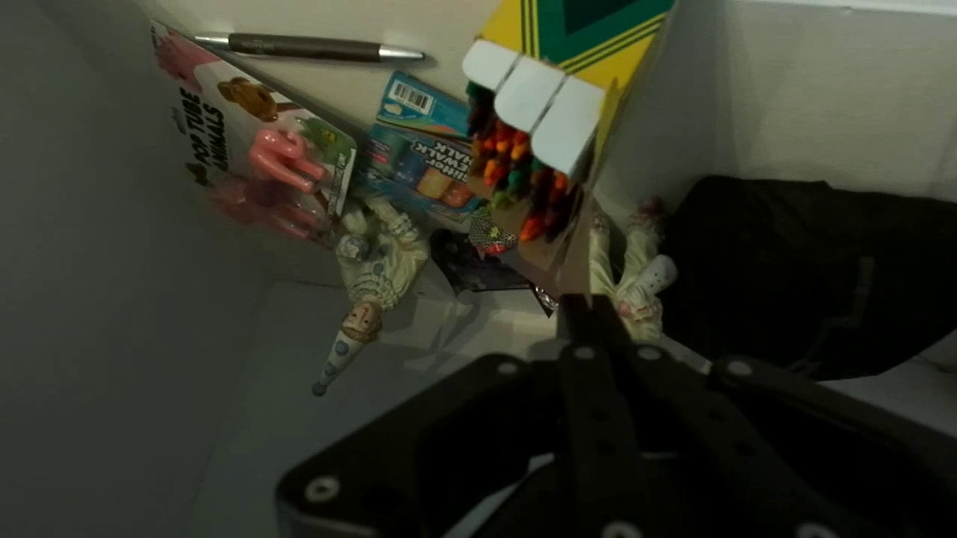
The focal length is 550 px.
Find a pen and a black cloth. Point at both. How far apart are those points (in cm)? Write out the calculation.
Pen: pixel (250, 43), depth ≈ 31.6 cm
Black cloth: pixel (812, 290), depth ≈ 34.1 cm
Difference in the image plane ≈ 36.8 cm
Depth difference = 34.1 - 31.6 = 2.5 cm
Total distance = √(difference in the image plane² + depth difference²) = √(36.8² + 2.5²) = 36.9 cm
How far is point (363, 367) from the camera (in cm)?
61.7
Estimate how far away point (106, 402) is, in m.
0.431
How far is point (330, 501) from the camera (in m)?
0.083
